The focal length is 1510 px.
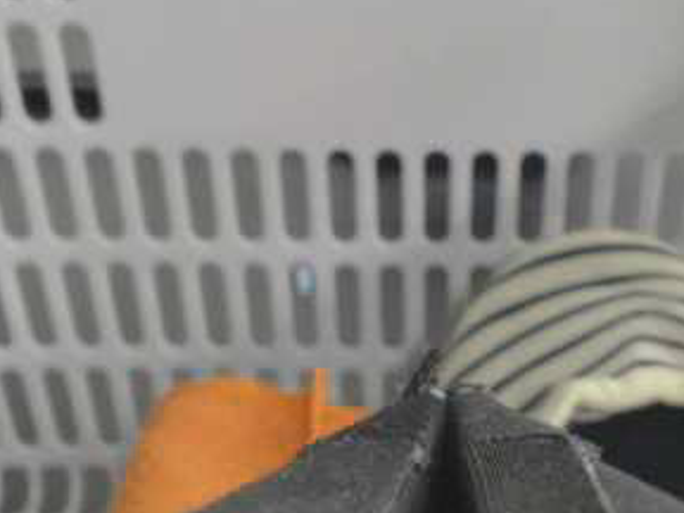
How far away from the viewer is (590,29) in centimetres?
40.4

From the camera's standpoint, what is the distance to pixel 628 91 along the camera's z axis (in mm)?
415

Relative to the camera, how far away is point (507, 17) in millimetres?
402

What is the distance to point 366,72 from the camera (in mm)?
412

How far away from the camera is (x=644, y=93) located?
415 mm

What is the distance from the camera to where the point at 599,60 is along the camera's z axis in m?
0.409
